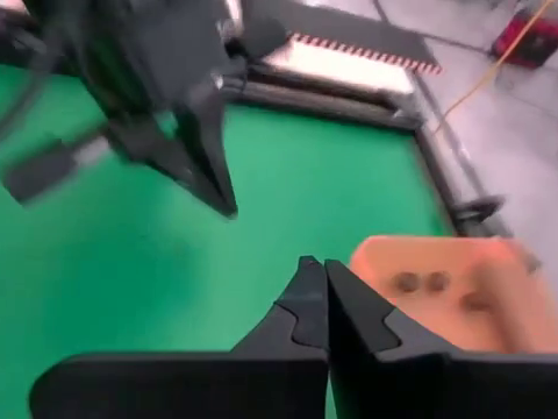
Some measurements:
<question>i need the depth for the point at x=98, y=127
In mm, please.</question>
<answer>about 223 mm</answer>
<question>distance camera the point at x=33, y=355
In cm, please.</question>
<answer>about 24.8 cm</answer>
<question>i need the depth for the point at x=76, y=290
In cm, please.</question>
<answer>about 28.0 cm</answer>
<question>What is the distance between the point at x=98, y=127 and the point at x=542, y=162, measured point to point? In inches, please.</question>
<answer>about 108.5 in</answer>
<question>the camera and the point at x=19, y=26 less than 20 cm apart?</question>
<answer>no</answer>
